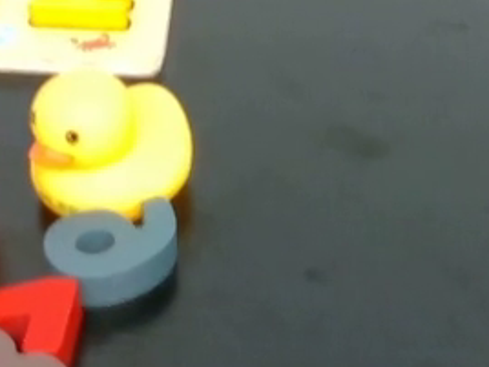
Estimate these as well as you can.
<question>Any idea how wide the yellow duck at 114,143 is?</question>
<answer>44 mm.</answer>
